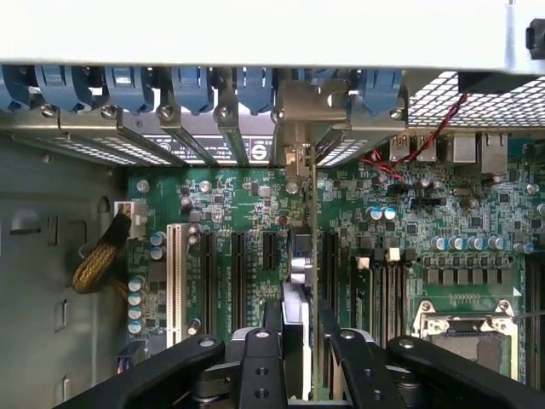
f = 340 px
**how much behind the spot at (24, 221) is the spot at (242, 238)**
8.0cm

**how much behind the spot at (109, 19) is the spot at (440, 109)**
8.6cm

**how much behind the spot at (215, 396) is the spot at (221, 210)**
13.3cm

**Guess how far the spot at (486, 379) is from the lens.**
8.1cm

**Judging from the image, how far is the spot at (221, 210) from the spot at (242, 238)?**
2.5cm

